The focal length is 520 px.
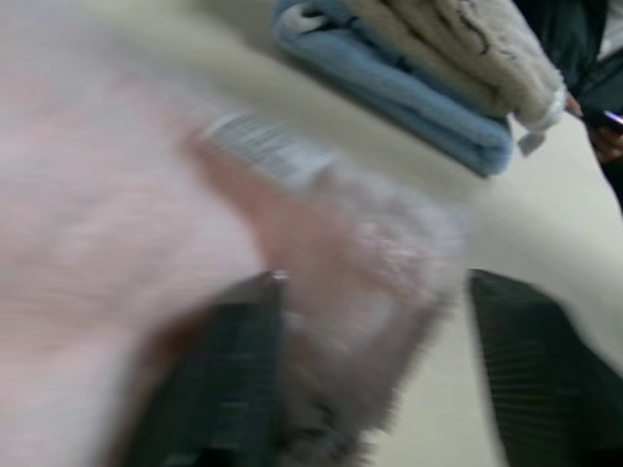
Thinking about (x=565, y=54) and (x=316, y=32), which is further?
(x=565, y=54)

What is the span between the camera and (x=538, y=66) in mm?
309

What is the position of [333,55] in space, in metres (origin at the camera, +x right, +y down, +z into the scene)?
(0.012, -0.097, 0.283)

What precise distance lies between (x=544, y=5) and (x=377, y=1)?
76.6 cm

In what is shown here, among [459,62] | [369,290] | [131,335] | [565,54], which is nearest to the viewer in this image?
[131,335]

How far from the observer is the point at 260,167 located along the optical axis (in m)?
0.137

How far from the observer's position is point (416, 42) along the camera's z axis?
28.1cm

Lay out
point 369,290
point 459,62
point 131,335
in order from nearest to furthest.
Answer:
1. point 131,335
2. point 369,290
3. point 459,62

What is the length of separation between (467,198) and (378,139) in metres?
0.058

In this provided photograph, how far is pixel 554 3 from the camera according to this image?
0.879 metres

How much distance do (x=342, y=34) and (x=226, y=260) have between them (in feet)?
0.716

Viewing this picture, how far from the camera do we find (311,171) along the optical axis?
0.139 m

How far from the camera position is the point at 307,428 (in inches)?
3.66

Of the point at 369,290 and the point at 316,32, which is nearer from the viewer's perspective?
the point at 369,290

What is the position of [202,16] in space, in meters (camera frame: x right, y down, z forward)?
(-0.062, -0.123, 0.296)

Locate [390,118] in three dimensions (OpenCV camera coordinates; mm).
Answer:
(47, -68, 309)

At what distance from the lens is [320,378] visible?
0.097m

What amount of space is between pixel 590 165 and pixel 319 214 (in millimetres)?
427

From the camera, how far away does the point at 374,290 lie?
109mm

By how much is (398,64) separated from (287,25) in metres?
0.065

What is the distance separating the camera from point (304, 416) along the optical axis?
0.093 meters

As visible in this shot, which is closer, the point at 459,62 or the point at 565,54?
the point at 459,62
